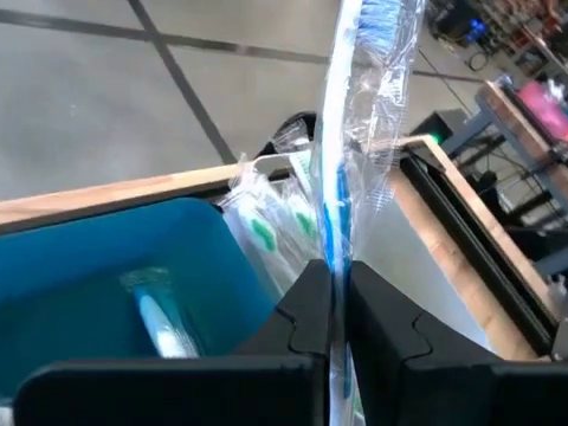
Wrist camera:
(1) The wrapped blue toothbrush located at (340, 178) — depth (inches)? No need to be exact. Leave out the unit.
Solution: 4
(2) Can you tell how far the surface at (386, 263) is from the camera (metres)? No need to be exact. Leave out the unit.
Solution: 0.32
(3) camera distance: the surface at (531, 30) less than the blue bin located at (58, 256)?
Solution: No
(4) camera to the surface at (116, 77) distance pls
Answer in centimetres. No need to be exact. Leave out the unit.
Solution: 155
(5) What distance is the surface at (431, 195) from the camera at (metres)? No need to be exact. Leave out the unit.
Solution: 0.52
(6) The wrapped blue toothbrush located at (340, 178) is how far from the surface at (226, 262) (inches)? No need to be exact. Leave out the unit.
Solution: 5
